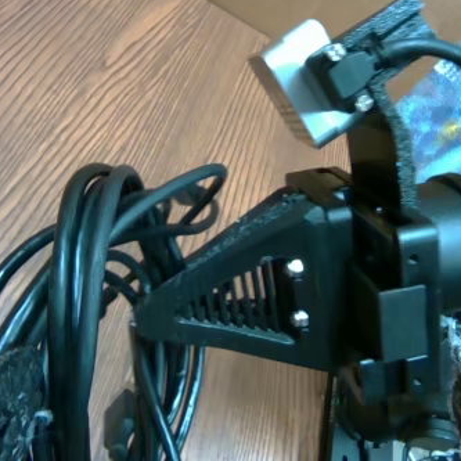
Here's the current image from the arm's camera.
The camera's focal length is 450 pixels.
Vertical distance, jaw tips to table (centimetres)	31.7
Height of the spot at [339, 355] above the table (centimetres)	26.4
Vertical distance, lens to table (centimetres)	40.4
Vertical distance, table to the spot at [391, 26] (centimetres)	34.6
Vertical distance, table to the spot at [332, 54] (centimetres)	33.4
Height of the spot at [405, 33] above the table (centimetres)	34.6
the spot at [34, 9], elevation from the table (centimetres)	0.0
